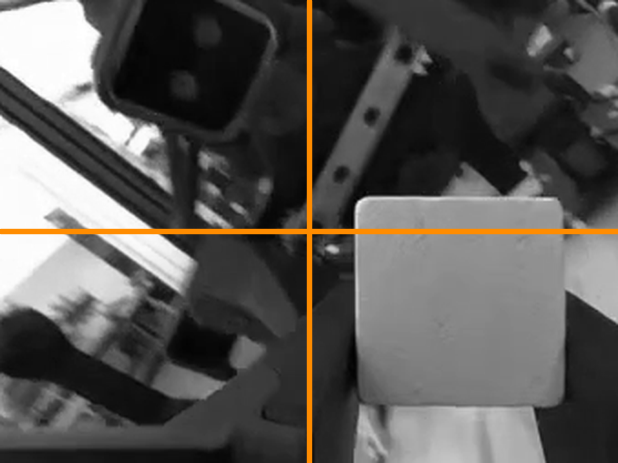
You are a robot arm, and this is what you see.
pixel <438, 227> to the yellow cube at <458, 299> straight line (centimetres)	1.1
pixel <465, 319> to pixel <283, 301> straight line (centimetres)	8.9
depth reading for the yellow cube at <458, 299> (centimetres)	8.6
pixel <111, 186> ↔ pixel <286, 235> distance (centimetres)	51.0
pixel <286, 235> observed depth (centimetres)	19.1
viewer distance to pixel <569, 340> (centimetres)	7.9
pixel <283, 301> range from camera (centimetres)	16.9
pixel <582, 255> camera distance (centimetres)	56.8
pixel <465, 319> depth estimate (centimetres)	8.5
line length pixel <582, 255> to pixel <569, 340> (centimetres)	54.4
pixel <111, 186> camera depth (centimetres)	65.7
